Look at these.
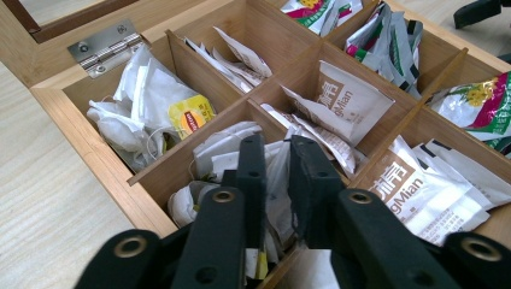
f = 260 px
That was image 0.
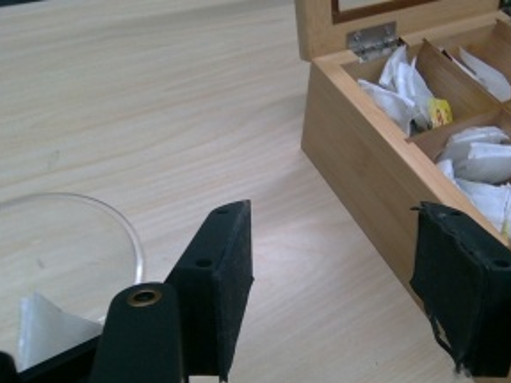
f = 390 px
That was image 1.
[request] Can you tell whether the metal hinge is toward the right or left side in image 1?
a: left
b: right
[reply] b: right
